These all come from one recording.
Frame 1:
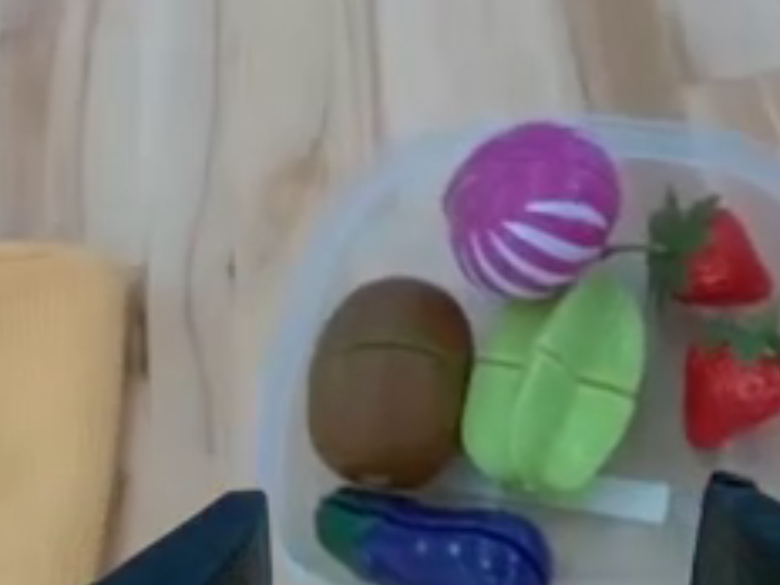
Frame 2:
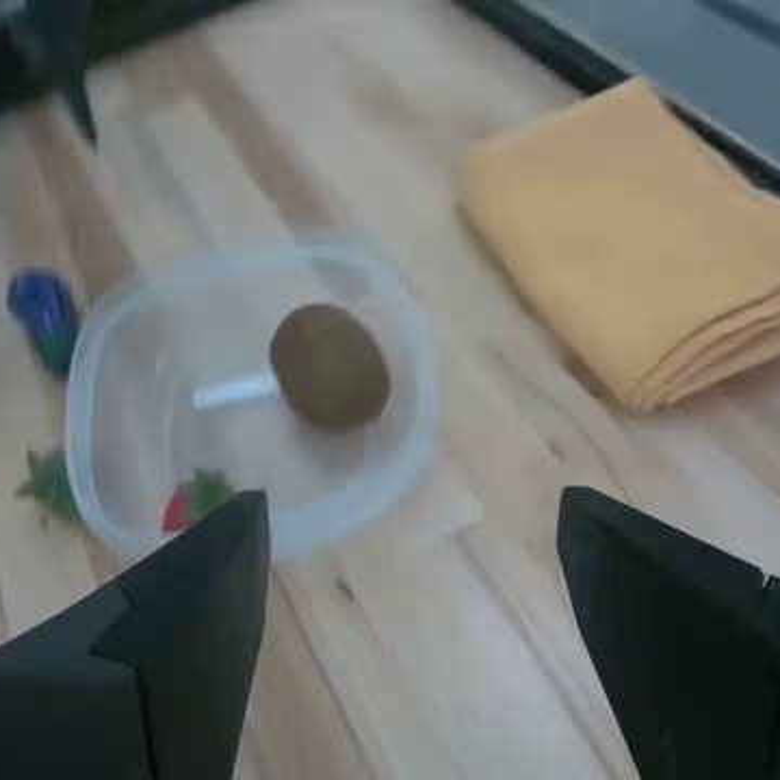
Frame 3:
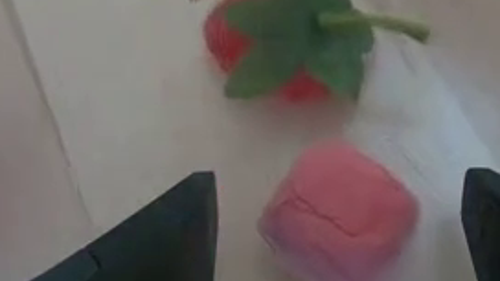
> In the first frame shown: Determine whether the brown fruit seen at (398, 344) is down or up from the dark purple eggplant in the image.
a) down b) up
b
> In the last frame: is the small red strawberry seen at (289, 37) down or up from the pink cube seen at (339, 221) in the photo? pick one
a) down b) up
b
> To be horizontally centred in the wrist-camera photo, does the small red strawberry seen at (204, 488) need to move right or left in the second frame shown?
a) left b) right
b
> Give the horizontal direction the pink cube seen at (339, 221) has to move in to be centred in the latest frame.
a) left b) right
a
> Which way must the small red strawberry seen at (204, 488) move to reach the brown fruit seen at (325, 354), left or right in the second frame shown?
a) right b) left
a
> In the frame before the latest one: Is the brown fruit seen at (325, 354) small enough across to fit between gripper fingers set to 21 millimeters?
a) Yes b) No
b
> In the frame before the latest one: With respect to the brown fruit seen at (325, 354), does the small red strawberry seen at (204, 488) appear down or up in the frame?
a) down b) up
a
